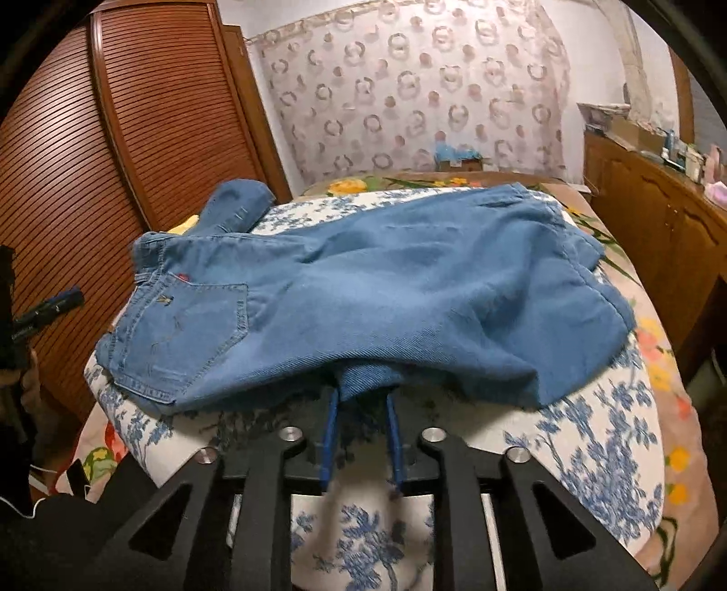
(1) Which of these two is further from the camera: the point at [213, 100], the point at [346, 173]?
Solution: point at [346, 173]
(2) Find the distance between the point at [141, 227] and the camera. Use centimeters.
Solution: 77.8
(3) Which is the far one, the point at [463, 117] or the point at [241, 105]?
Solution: point at [463, 117]
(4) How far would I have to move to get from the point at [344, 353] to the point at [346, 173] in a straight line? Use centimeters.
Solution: 232.1
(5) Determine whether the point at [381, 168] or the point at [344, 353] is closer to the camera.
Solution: point at [344, 353]
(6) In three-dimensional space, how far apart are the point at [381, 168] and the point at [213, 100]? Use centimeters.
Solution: 137.2
